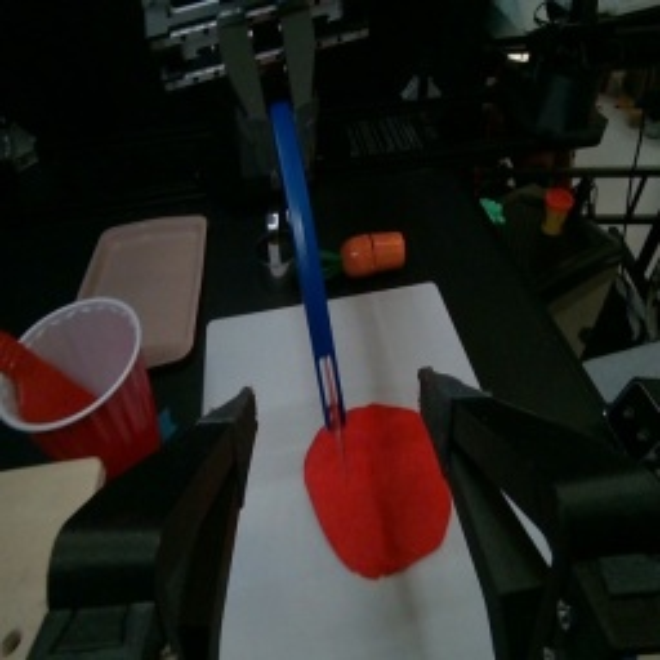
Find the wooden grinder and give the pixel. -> Not in frame.
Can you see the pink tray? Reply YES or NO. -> YES.
